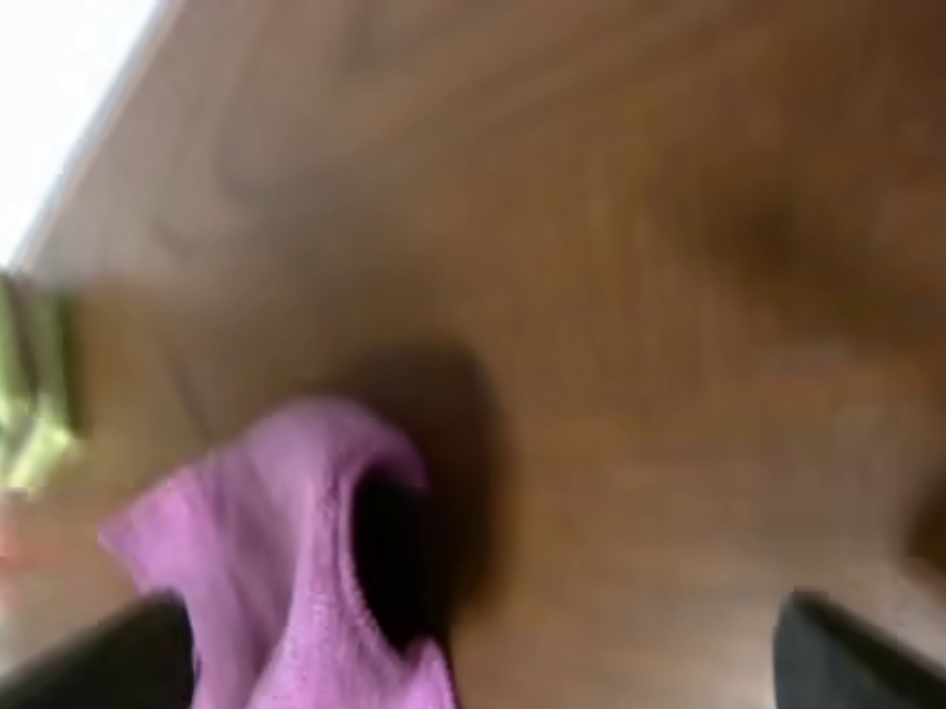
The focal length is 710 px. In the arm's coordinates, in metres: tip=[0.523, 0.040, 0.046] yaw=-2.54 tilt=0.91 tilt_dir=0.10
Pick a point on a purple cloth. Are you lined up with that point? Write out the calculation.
Purple cloth: pixel (318, 707)
Going straight down, the gripper lands at: (693, 570)
Error right in the image ≈ -0.090 m
Error up in the image ≈ -0.052 m
Image right, in the arm's axes = (cos(yaw), sin(yaw)) = (cos(-2.54), sin(-2.54)) = (-0.824, -0.566)
Image up, in the arm's axes = (-sin(yaw), cos(yaw)) = (0.566, -0.824)
Move = error right × image right + error up × image up = -0.090 × (-0.824, -0.566) + (-0.052) × (0.566, -0.824) = (0.045, 0.094) m
Target = tip + move = (0.523, 0.040) + (0.045, 0.094) = (0.568, 0.134) m
Length of the move = √(0.045² + 0.094²) = 0.104 m
Lined up (within 0.02 m)? 0.104 ≥ 0.02, so no
